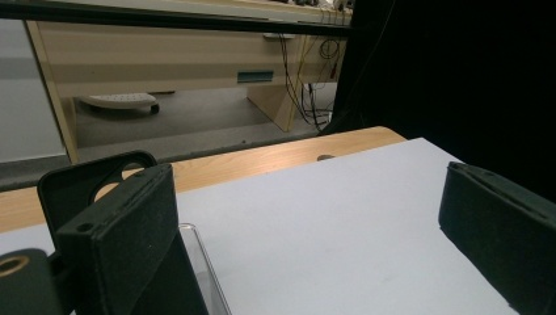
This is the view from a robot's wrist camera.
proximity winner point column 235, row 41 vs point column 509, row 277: Point column 509, row 277
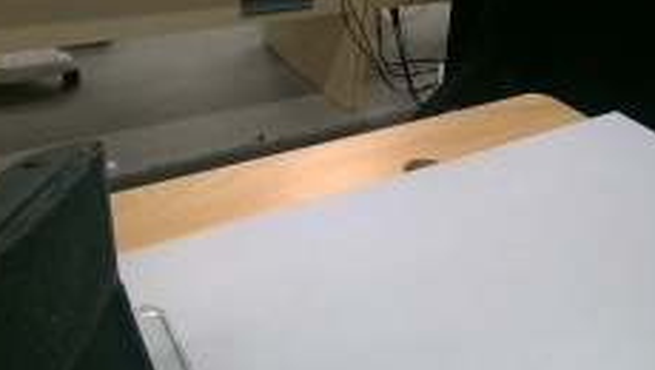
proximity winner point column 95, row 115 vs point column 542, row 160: Point column 542, row 160
